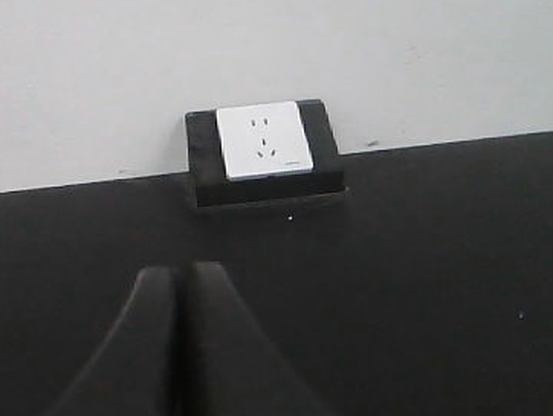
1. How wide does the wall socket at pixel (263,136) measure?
84 millimeters
